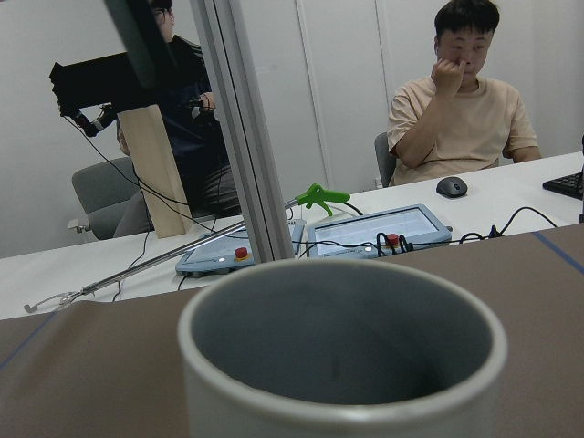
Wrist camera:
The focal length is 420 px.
sensor-to-point at <531, 253> distance (cm)	59.6
estimated 3D distance, the point at <213, 36> to the point at <107, 250> (cm)	97.0
more remote of the point at <305, 88> and the point at <245, 94>	point at <305, 88>
the point at <422, 358> / the point at <531, 253> distance (cm)	54.1
the point at <213, 36>-the point at <522, 376> closer to camera	point at <522, 376>
the point at <422, 358> vs the point at <107, 250> nearer	point at <422, 358>
direct distance the point at <245, 94>–the point at <305, 88> (cm)	193.7
